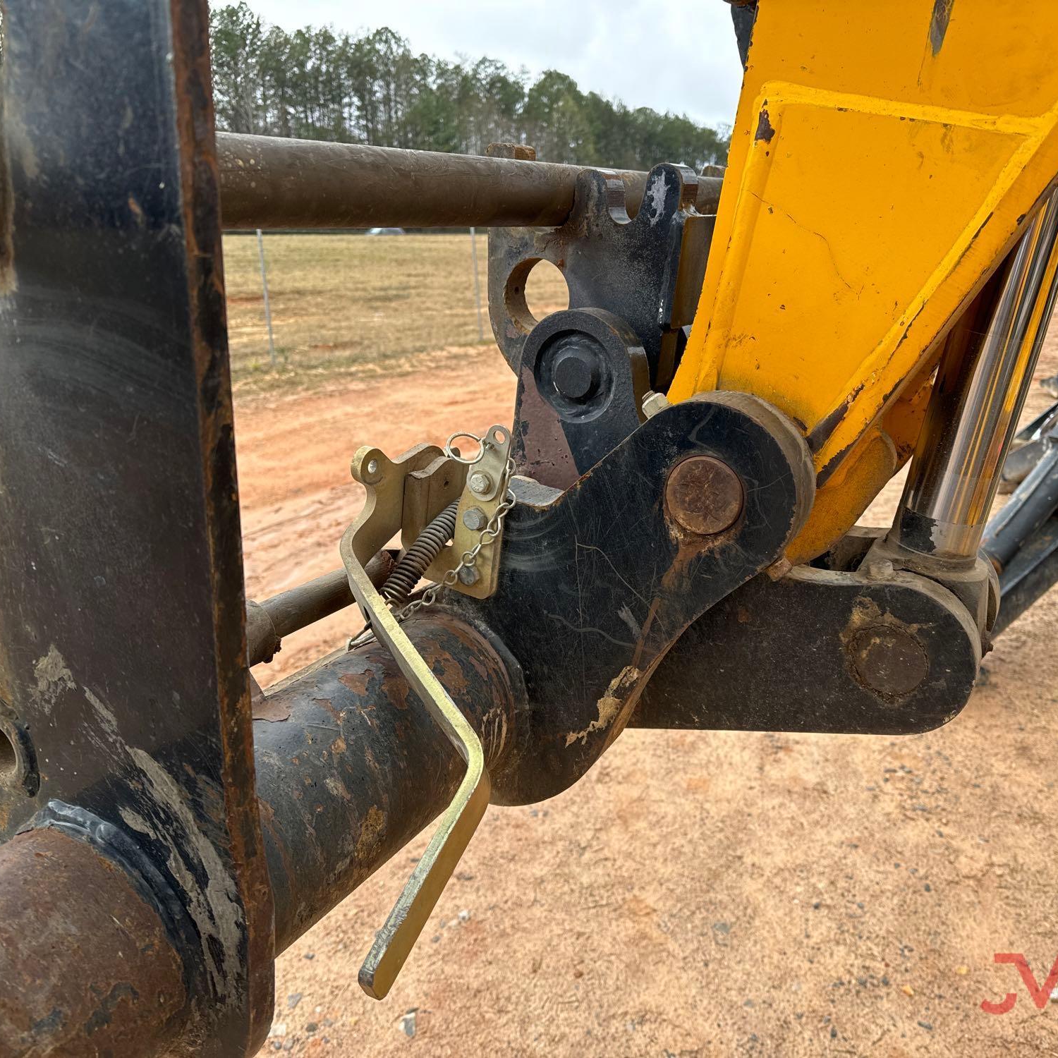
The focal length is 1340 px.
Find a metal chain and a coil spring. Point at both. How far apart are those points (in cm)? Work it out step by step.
Metal chain: pixel (463, 557), depth ≈ 113.4 cm
Coil spring: pixel (420, 556), depth ≈ 112.9 cm
Difference across the image ≈ 3.6 cm
Depth difference = 113.4 − 112.9 = 0.5 cm
Straight-line distance = √(difference across the image² + depth difference²) = √(3.6² + 0.5²) = 3.6 cm
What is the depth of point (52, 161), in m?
0.71
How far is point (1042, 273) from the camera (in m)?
1.13
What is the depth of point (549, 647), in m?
1.14
